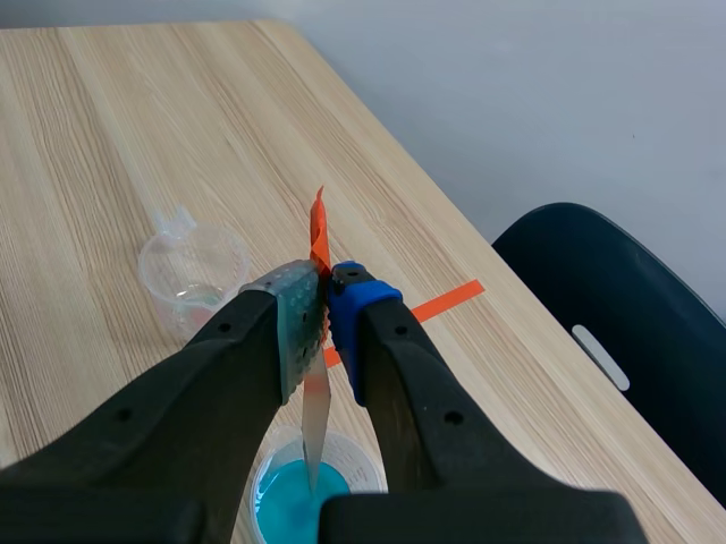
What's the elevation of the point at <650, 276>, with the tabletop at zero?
About 64 millimetres.
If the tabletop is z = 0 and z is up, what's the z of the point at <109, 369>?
About 0 millimetres.
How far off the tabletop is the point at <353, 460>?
About 73 millimetres.
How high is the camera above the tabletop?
About 428 millimetres.
